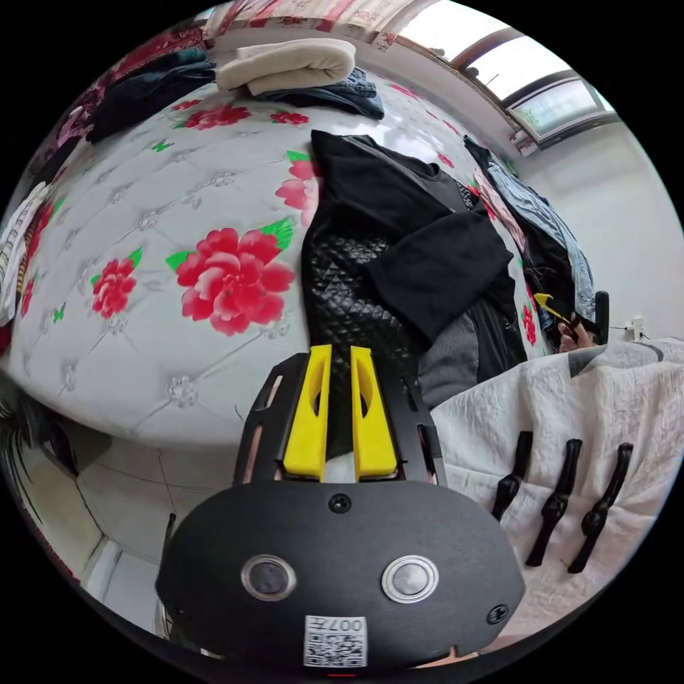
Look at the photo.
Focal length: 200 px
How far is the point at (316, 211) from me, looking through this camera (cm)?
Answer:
21.3 cm
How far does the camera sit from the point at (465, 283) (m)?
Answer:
0.277 m
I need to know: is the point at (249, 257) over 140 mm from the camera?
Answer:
yes
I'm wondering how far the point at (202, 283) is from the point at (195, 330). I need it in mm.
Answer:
51 mm
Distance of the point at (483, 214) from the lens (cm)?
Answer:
37.1 cm
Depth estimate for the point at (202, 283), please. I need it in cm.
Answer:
17.5 cm
